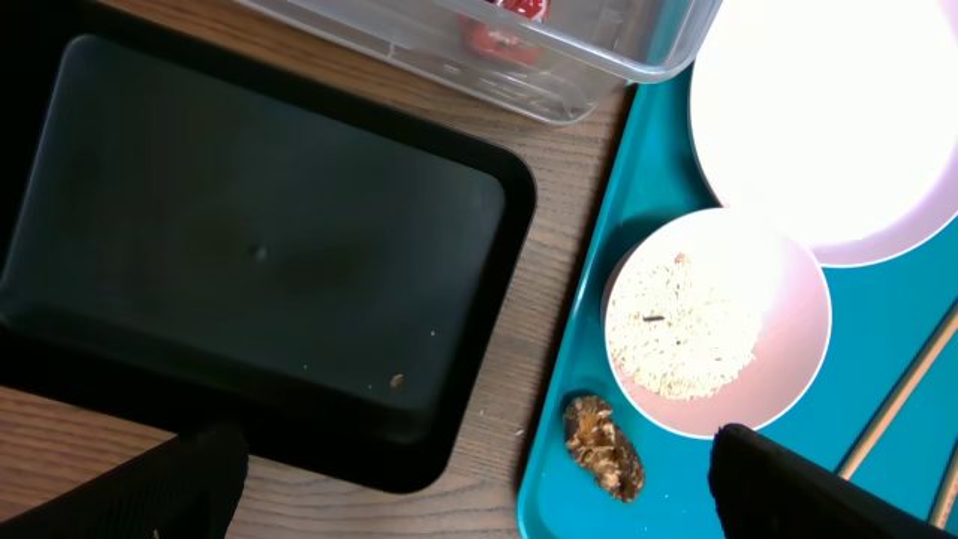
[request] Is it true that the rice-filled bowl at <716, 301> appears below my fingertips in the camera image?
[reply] no
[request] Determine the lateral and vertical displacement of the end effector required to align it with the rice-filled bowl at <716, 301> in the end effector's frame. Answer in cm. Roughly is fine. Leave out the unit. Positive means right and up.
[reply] (13, -7)
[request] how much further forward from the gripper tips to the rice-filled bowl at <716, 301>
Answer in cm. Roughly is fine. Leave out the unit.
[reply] 17
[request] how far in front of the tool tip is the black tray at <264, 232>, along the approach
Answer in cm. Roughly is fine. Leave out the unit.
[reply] 18
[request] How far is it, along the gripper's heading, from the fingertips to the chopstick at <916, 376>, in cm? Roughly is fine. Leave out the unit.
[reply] 18
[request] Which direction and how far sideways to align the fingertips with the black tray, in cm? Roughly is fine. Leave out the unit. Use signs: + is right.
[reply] -12
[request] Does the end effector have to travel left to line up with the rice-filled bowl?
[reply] no
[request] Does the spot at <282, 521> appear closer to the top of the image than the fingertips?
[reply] no
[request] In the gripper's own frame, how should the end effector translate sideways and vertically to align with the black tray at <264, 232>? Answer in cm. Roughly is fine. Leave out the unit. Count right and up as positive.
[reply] (-12, -3)
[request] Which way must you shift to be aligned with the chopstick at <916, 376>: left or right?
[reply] right
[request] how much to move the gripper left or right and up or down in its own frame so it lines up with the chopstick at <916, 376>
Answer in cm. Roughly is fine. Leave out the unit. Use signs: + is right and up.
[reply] (28, -12)
